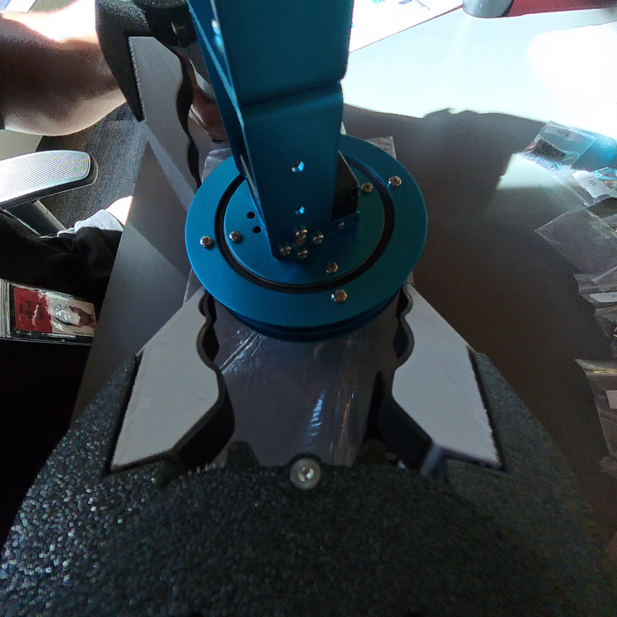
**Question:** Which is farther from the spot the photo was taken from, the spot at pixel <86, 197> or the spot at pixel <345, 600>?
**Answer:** the spot at pixel <86, 197>

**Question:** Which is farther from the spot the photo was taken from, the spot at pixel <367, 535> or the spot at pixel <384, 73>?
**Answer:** the spot at pixel <384, 73>

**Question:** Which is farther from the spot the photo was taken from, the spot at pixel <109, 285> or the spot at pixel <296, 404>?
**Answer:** the spot at pixel <109, 285>

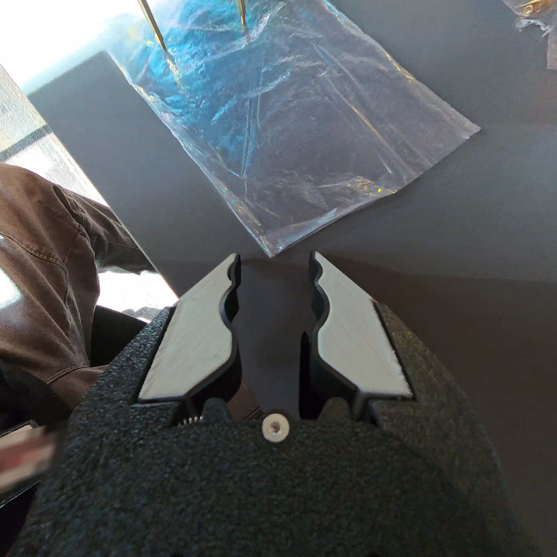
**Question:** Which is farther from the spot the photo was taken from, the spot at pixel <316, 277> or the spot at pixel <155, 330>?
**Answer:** the spot at pixel <316, 277>

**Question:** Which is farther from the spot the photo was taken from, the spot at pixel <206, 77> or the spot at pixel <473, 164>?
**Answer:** the spot at pixel <206, 77>

